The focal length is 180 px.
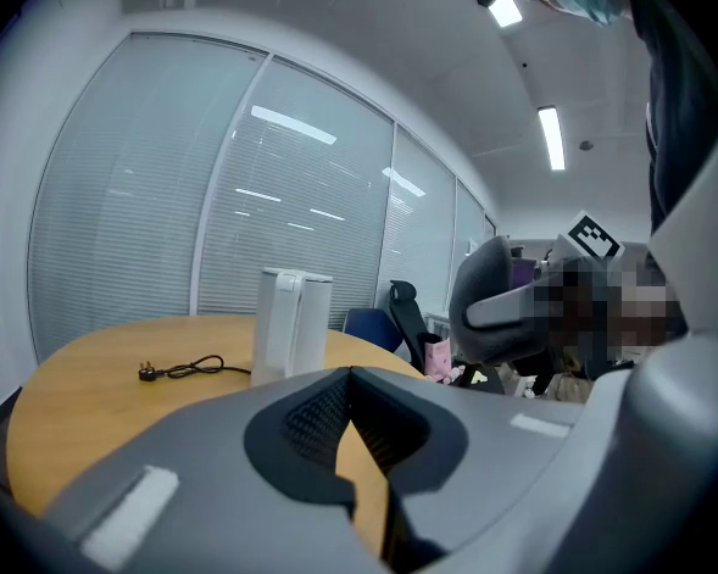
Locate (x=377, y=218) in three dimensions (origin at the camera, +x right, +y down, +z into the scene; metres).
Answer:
(0.127, -0.468, 1.208)

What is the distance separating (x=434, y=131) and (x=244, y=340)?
2.397 metres

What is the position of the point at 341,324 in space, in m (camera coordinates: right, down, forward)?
(-0.108, 0.242, 1.157)

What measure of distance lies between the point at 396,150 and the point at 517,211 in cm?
300.5

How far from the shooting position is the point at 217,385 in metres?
0.299

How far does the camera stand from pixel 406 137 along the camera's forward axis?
1286 millimetres

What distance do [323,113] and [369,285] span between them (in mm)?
1168

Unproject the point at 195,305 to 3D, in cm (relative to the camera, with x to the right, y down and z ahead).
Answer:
(-74.4, 9.0, 67.1)

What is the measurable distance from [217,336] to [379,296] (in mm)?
1010

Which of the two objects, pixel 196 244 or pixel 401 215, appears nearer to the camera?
pixel 196 244

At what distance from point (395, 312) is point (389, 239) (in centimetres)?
53.7

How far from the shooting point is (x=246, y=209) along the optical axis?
2.459ft

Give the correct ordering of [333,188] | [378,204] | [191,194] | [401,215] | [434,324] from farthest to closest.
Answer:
[434,324] → [401,215] → [378,204] → [333,188] → [191,194]

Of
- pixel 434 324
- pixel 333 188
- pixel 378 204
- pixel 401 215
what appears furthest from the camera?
pixel 434 324

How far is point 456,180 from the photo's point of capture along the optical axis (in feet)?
5.905

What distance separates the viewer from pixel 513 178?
8.179 ft

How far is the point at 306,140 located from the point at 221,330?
3.455 feet

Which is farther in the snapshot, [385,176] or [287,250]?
[385,176]

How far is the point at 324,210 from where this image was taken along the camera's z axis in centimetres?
98.2

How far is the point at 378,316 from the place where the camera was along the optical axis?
1205 millimetres

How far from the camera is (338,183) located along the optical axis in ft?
3.294

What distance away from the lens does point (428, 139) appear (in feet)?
4.782

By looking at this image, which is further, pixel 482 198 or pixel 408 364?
pixel 482 198
